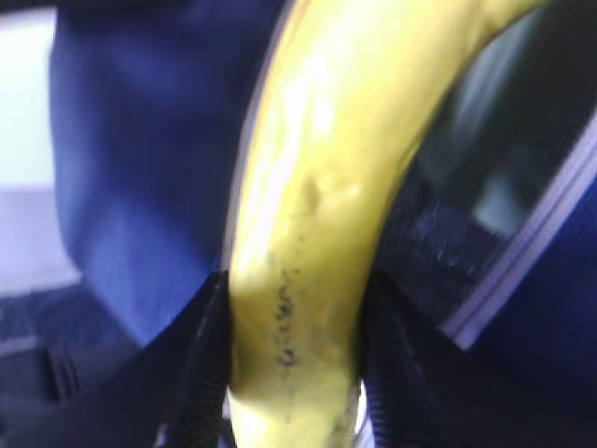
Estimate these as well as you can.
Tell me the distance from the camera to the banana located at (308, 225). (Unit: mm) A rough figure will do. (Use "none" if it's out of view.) Maybe 87 mm.
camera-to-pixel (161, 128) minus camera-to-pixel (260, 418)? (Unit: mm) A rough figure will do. The gap is 22 mm.
